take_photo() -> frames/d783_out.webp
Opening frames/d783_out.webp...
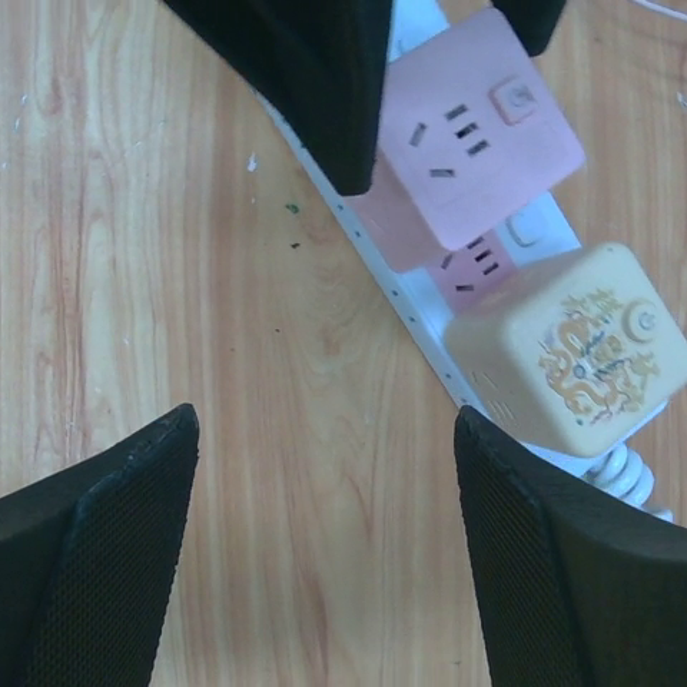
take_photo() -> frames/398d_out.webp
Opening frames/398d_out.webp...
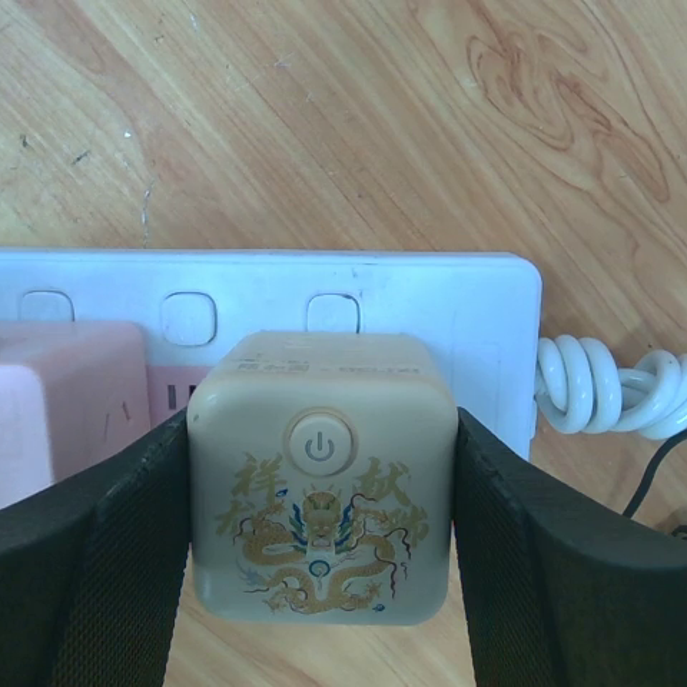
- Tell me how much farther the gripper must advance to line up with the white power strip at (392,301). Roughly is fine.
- ~4 cm
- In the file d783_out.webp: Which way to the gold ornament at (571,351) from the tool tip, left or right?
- right
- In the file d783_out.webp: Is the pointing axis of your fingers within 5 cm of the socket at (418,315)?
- nope
